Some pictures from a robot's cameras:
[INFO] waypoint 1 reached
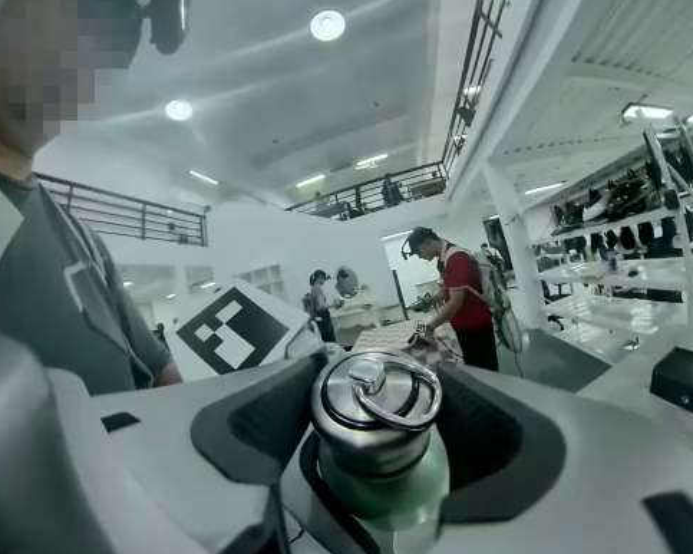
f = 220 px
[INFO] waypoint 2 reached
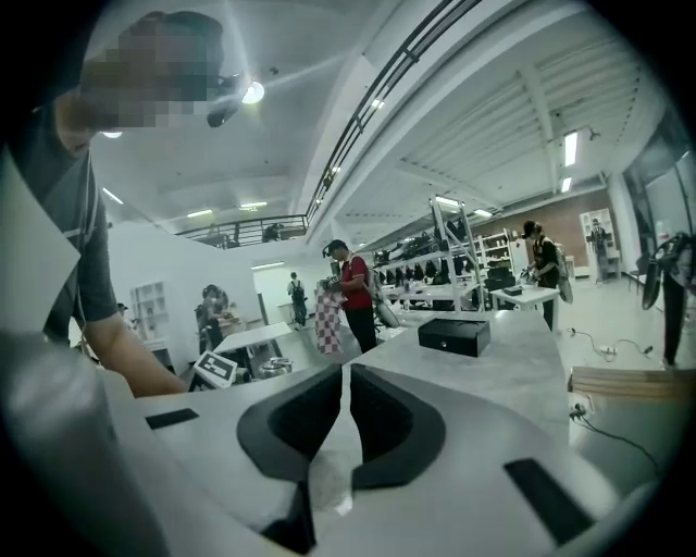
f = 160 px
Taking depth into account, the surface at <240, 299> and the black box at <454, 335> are 3.73 meters apart.
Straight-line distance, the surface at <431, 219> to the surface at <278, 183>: 6.22 meters.
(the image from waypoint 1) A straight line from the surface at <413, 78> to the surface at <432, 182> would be 2.67 meters long.
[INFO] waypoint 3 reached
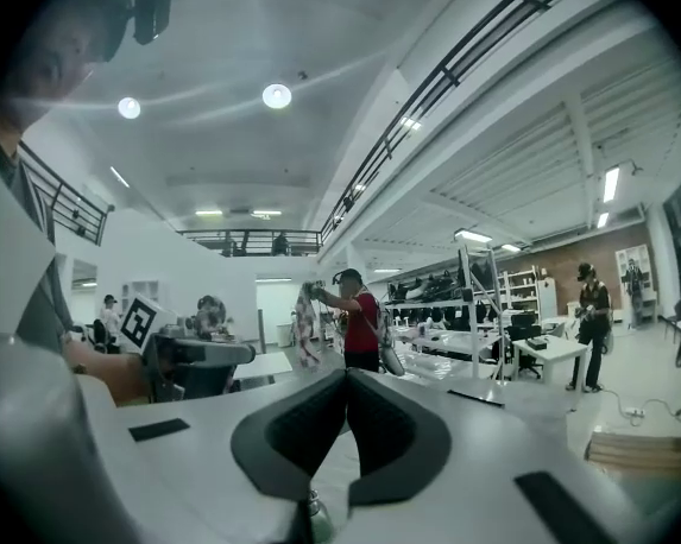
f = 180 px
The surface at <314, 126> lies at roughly 3.61 meters from the camera.
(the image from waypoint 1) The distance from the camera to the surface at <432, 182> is 5.18 meters.
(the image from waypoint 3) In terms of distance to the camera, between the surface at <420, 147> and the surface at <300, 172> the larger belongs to the surface at <300, 172>.
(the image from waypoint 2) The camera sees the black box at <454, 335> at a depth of 0.49 meters.
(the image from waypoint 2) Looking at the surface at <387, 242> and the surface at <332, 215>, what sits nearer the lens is the surface at <387, 242>.
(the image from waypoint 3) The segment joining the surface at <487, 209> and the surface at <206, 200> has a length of 8.35 meters.
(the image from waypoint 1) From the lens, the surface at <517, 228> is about 2.17 meters away.
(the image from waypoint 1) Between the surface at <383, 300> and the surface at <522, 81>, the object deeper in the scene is the surface at <383, 300>.
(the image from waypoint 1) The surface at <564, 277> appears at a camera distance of 1.54 meters.
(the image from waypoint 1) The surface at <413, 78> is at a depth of 3.49 meters.
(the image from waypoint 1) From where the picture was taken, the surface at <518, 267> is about 2.25 meters away.
